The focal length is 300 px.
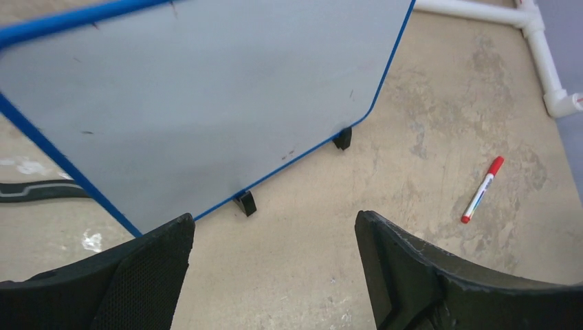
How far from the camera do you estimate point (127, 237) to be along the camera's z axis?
285 mm

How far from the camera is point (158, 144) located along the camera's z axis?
7.37 inches

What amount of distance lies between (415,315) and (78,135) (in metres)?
0.171

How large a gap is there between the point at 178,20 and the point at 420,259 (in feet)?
0.472

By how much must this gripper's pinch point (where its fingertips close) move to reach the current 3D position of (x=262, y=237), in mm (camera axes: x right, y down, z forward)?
(-30, 54, 181)

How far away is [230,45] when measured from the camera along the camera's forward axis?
0.556 ft

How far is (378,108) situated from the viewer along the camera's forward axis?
0.424 metres

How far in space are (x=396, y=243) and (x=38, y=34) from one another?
0.154 m

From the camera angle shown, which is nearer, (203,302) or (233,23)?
(233,23)

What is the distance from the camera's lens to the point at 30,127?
135 mm

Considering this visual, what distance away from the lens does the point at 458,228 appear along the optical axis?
42.7 cm

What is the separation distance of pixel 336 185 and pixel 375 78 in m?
0.136

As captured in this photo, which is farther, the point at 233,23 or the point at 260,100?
the point at 260,100

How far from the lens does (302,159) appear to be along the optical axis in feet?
1.201

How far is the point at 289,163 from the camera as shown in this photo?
0.334 m

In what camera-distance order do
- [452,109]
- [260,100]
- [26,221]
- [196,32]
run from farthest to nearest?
[452,109] > [26,221] > [260,100] > [196,32]

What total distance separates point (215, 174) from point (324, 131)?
138mm

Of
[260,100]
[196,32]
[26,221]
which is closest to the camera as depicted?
[196,32]

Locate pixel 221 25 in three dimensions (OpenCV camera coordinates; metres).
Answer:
(-0.040, -0.075, 0.156)

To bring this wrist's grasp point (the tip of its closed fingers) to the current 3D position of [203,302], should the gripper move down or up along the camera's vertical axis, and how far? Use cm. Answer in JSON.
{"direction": "down", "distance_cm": 11.1}

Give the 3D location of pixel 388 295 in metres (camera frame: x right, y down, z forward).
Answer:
(0.031, 0.043, 0.098)

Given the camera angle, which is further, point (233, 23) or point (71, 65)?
point (233, 23)

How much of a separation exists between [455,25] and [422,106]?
0.197 m

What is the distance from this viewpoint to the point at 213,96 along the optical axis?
189mm

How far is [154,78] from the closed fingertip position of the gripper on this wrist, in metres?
0.097

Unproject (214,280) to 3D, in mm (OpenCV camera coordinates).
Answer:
(-84, 117, 303)

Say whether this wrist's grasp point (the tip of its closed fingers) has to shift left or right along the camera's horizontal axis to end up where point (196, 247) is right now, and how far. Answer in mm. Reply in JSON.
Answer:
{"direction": "left", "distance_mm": 36}
